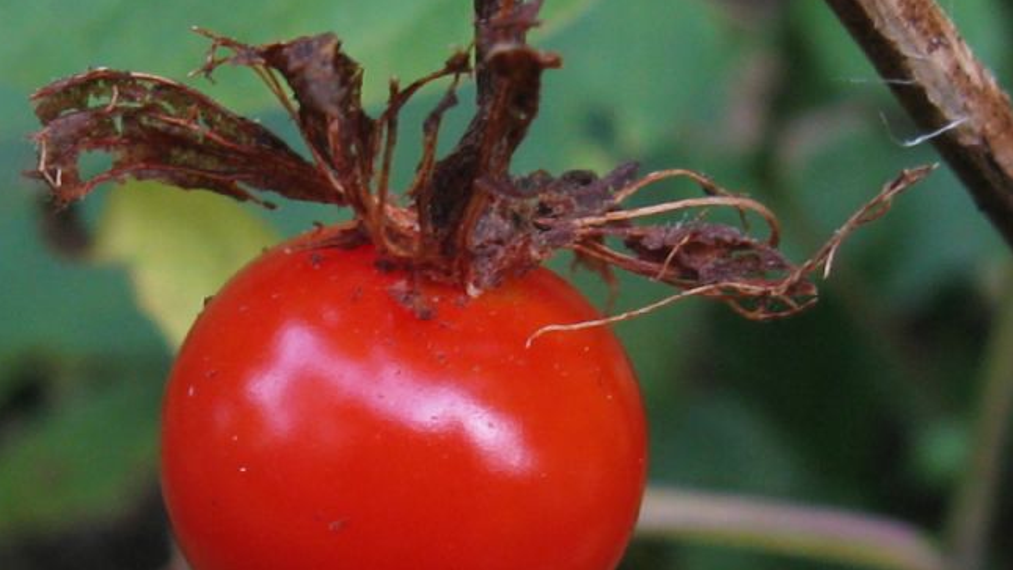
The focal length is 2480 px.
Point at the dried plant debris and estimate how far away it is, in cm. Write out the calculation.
Pixel: (445, 192)
Edge pixels: (33, 95), (831, 256)
Size in pixels = √((831 - 33)² + (256 - 95)²) = 814 px
Physical size ≈ 2.6 cm
Depth = focal length · physical size / size in pixels = 2480 · 2.6 / 814 = 7.9 cm
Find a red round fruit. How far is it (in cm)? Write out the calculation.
Pixel: (399, 462)
Edge pixels: (162, 418), (635, 511)
Size in pixels = √((635 - 162)² + (511 - 418)²) = 482 px
Physical size ≈ 1.5 cm
Depth = focal length · physical size / size in pixels = 2480 · 1.5 / 482 = 7.7 cm
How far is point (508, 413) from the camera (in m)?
0.07
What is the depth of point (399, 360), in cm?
7.5
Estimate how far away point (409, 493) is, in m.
0.07
